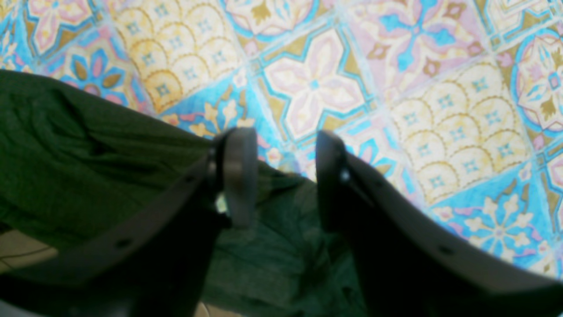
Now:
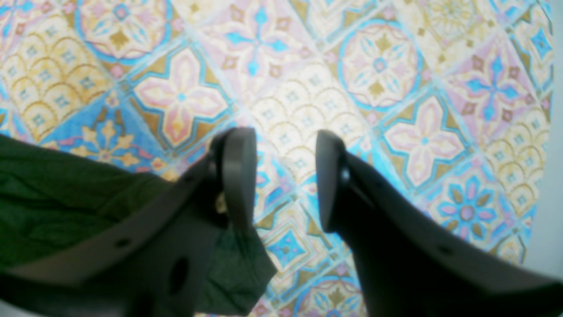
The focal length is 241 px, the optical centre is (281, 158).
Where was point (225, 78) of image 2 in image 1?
[369, 69]
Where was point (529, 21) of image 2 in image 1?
out of view
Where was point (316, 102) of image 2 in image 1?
[475, 112]
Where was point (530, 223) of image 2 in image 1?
out of view
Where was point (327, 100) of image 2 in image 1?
[489, 112]
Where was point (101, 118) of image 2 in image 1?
[225, 96]
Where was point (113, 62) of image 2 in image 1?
[249, 37]
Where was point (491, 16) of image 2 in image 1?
out of view
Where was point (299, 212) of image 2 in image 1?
hidden
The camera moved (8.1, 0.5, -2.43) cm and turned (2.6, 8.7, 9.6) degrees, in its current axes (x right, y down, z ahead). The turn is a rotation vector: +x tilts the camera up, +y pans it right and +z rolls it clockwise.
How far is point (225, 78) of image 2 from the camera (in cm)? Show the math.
In image 1: (369, 69)
Lens distortion: small
Without the rotation = (369, 69) rotated by (-2.6, -8.7, -9.6) degrees = (314, 75)
Parallax in x = 314 - 225 = 89 px
Pixels from centre = 314 - 281 = 33 px
Depth = (focal length * move right - pixels from centre * move ahead) / parallax = (241 * 8.1 - 33 * (-2.43)) / 89 = (1952.1 - (-80.19)) / 89 = 2032.29 / 89 = 22.8 cm
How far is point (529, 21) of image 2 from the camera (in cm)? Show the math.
In image 1: out of view, so can't triangulate
Depth: about 25.6 cm
